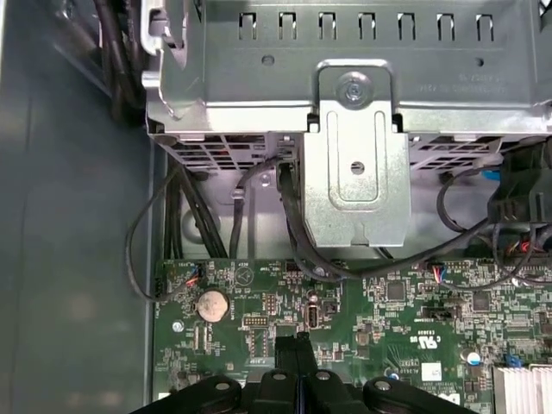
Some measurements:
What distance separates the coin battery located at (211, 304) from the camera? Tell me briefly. I'd estimate 22.3 cm.
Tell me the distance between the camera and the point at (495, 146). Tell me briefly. Around 17.4 cm.
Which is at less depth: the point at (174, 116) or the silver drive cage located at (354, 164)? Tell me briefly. That's the point at (174, 116).
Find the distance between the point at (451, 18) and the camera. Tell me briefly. Somewhere near 16.1 cm.
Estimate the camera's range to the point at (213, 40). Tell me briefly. That's 16.1 cm.
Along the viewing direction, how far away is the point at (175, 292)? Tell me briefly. Depth: 21.4 cm.
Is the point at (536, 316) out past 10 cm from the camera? yes
